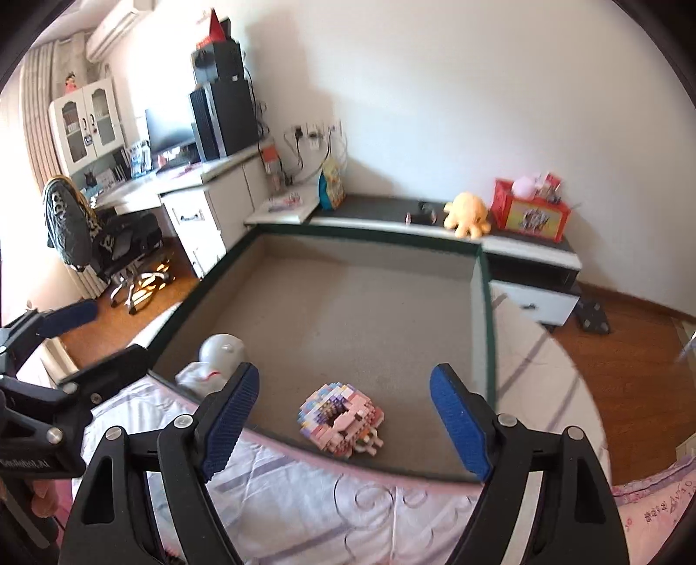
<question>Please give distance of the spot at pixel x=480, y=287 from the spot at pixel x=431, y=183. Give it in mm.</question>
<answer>1094 mm</answer>
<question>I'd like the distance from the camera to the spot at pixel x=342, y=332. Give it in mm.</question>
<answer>260 mm</answer>
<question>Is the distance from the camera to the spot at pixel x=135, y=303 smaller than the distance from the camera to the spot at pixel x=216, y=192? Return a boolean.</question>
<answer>false</answer>
